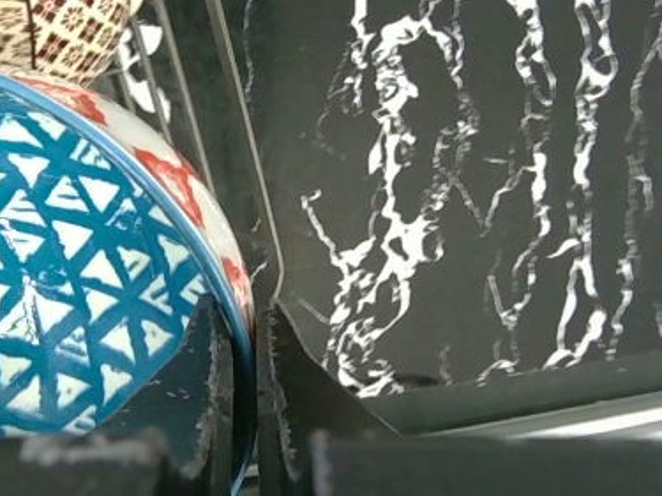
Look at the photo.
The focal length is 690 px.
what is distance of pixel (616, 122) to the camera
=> Around 45.4 cm
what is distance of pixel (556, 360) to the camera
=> Around 47.3 cm
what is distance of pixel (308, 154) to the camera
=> Around 36.5 cm
